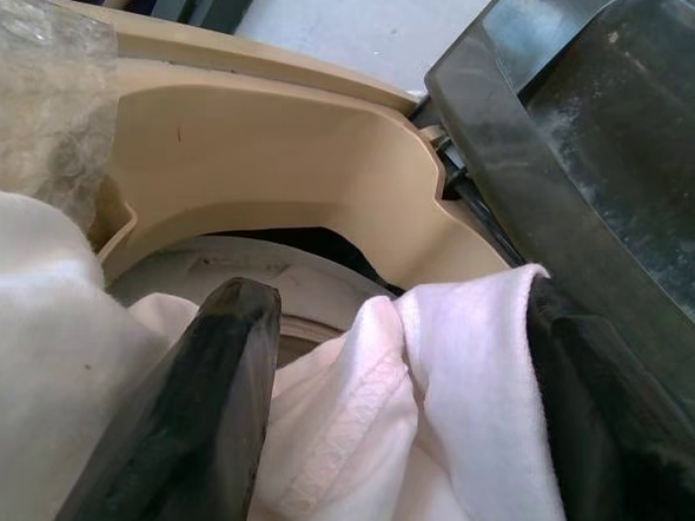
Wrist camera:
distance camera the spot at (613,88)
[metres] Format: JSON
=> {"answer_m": 0.282}
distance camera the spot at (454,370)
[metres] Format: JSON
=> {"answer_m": 0.078}
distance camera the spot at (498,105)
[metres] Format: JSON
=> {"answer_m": 0.308}
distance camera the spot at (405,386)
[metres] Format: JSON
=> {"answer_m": 0.085}
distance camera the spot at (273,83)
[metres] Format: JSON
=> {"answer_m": 0.239}
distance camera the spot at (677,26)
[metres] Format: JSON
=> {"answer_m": 0.268}
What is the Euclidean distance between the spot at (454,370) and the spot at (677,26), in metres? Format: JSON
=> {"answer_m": 0.297}
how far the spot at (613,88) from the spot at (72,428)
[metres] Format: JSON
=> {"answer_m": 0.319}
